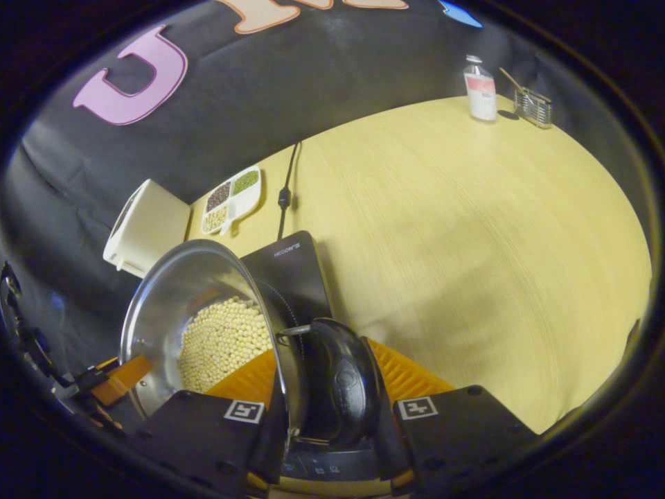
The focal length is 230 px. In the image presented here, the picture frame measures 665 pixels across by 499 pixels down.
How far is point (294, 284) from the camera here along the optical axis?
0.227m

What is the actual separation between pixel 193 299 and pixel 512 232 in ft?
1.299

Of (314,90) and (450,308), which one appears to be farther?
(314,90)

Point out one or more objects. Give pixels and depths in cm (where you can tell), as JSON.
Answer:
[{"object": "wire rack", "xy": [533, 105]}, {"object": "small bottle", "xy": [480, 90]}, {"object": "cooktop", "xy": [289, 267], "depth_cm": 24.0}, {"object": "pot", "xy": [179, 291], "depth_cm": 21.9}]

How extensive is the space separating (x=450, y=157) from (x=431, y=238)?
0.173 m

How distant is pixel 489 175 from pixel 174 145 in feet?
1.986

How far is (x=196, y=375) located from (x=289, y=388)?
0.647ft

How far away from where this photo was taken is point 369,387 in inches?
3.14

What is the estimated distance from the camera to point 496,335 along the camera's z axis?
0.163 m

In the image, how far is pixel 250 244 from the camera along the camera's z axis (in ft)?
1.168

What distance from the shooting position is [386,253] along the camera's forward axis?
259 mm

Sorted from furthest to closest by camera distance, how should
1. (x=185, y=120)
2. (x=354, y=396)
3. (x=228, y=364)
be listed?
(x=185, y=120), (x=228, y=364), (x=354, y=396)

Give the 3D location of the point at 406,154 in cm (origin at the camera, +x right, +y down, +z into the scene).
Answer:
(12.4, -17.9, 32.7)

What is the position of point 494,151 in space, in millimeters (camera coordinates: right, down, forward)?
(272, -188, 264)

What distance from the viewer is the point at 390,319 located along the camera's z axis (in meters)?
0.219

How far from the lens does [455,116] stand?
33.8 centimetres

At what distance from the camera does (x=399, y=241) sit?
259mm
